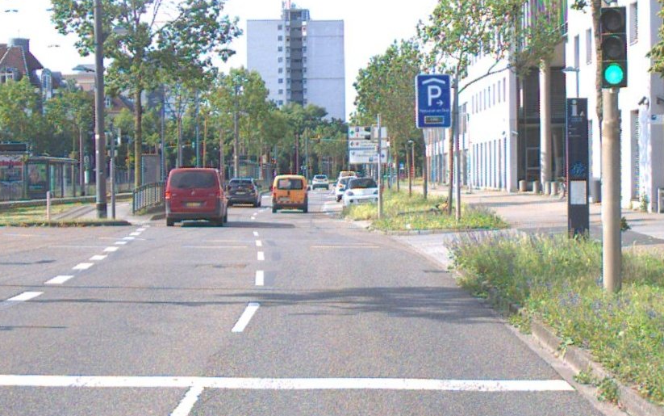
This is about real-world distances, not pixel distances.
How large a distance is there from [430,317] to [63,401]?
634 centimetres

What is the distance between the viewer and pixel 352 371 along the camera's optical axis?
10461 mm

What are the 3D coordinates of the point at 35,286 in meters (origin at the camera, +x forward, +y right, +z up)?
(18.69, -4.21, -1.06)

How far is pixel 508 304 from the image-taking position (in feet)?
49.8

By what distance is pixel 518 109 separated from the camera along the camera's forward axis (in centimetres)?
7780

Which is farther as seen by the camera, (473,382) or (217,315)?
(217,315)

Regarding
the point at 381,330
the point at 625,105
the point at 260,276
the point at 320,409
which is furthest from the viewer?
the point at 625,105

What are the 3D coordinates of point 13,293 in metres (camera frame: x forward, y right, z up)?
(17.66, -4.27, -1.10)

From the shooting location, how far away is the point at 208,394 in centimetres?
941

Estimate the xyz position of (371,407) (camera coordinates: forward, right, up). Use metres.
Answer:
(8.89, 0.27, -1.29)

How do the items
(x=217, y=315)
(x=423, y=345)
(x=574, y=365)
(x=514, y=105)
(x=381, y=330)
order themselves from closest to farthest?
(x=574, y=365)
(x=423, y=345)
(x=381, y=330)
(x=217, y=315)
(x=514, y=105)

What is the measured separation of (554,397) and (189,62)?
153 ft

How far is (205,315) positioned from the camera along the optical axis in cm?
1492

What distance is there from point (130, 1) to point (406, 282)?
3756 cm

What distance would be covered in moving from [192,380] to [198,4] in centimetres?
4796

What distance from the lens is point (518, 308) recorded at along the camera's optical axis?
14.7 metres

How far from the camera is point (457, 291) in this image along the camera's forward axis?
18.2 meters

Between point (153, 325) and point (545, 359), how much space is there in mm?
4567

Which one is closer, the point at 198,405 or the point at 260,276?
the point at 198,405

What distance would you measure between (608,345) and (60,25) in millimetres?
47375

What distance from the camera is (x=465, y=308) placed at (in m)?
15.9

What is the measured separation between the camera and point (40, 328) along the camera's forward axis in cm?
1359

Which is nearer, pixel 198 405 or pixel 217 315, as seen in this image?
pixel 198 405
